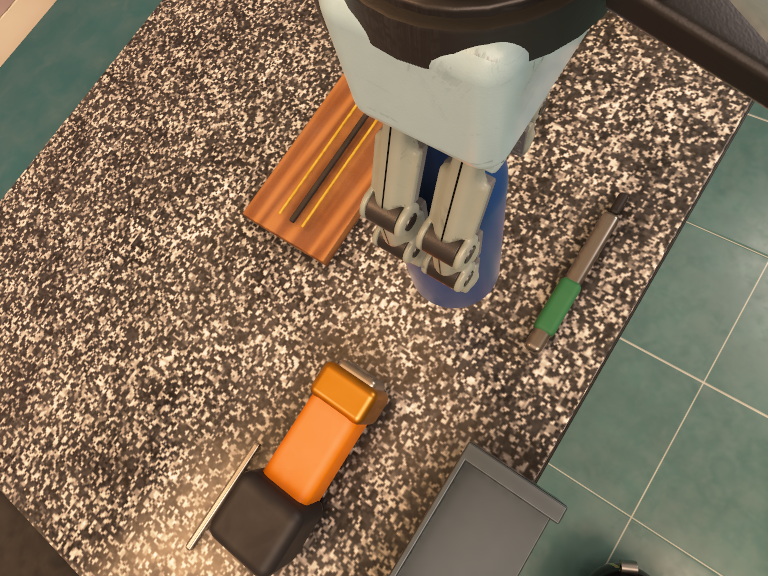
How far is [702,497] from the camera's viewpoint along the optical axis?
1.18 metres

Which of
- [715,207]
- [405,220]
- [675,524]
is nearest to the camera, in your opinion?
[405,220]

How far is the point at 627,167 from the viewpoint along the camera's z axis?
0.51 metres

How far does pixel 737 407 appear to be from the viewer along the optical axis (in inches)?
47.89

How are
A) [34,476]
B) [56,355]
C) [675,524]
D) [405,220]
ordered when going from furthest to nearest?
[675,524]
[56,355]
[34,476]
[405,220]

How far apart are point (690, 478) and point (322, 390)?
45.18 inches

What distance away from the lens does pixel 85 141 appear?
0.67 m

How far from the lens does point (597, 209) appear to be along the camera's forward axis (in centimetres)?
50.7

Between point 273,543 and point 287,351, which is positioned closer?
point 273,543

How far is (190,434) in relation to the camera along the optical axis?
52.5 cm

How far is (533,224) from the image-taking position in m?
0.52

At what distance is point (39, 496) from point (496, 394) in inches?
19.73

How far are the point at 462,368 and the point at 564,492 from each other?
3.091 ft

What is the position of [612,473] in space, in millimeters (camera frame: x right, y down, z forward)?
(566, 459, 1229)

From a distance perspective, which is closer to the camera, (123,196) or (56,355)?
(56,355)

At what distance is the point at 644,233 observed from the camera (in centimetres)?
49.0

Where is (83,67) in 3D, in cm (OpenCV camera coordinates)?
(-46.8, -34.3, 77.4)

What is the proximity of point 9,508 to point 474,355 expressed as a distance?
53.0 cm

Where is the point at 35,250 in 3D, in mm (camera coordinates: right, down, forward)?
(-447, -48, 637)

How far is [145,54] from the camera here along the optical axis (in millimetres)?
698

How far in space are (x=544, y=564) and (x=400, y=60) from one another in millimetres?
1364

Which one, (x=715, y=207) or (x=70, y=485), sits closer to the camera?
(x=70, y=485)

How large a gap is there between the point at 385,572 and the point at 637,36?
61.6 cm
